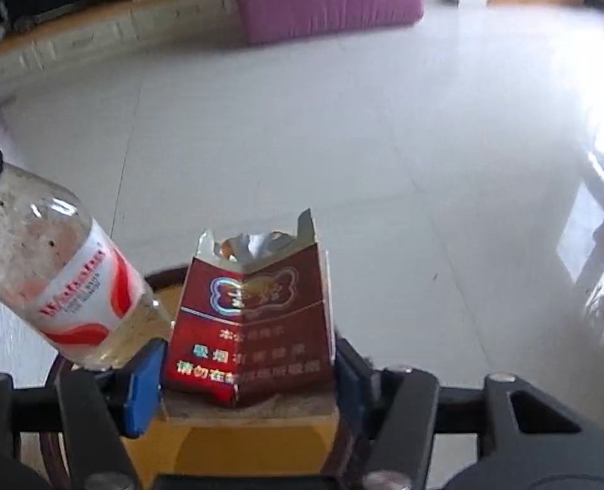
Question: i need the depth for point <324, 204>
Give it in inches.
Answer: 45.8 in

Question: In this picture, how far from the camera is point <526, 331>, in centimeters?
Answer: 88.1 cm

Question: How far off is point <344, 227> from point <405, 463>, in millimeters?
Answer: 1049 mm

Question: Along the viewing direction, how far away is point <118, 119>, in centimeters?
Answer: 153.6 cm

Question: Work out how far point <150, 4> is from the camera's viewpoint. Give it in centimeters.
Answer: 171.3 cm

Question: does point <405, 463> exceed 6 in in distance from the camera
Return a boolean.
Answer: false

